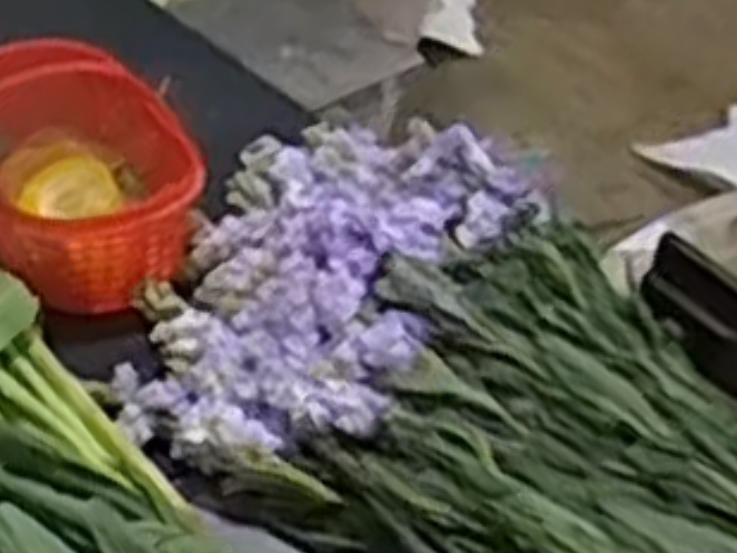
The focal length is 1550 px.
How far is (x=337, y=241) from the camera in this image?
0.908m

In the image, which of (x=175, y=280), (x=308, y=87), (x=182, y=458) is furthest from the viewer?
(x=308, y=87)

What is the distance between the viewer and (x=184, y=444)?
2.888 feet

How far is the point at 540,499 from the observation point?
0.801 meters

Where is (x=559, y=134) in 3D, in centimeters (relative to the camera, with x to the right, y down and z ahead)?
(31.8, -23.8, 263.5)

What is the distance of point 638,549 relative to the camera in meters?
0.776

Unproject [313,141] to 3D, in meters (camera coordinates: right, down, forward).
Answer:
(-0.040, -0.097, 1.112)

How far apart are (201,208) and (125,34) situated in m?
0.325

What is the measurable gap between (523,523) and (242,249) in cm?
29.3

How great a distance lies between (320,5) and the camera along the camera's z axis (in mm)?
1267

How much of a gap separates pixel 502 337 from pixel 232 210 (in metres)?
0.239

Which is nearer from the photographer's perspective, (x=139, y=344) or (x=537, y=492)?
(x=537, y=492)

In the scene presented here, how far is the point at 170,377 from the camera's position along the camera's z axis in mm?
901

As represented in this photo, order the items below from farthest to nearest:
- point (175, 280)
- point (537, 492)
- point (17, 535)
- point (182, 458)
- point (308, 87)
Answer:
point (308, 87), point (175, 280), point (182, 458), point (537, 492), point (17, 535)

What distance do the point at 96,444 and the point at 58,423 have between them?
0.085 feet

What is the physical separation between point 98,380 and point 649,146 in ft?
5.722

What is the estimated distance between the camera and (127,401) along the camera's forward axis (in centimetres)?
90.6

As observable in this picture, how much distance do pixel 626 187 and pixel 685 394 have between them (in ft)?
5.602

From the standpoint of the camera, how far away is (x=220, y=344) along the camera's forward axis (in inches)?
36.03

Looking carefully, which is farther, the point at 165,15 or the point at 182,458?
the point at 165,15

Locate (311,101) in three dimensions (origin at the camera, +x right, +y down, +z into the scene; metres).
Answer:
(-0.045, -0.136, 1.205)

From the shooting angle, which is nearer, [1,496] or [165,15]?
[1,496]

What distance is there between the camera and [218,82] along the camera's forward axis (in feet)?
4.119
